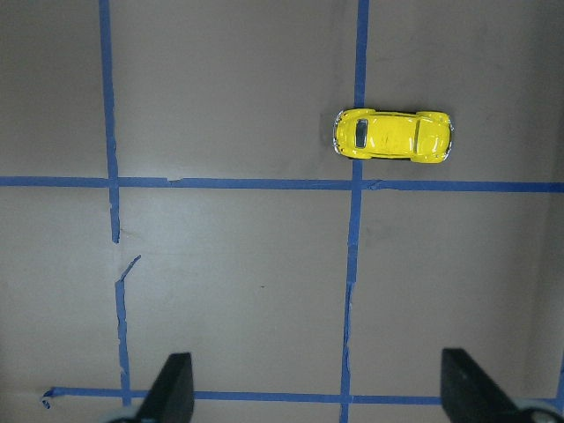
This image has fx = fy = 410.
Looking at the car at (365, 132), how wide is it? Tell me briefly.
About 0.042 metres across.
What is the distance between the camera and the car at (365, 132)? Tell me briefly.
Maybe 0.373 metres.
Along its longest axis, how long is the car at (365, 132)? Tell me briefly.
0.109 metres.
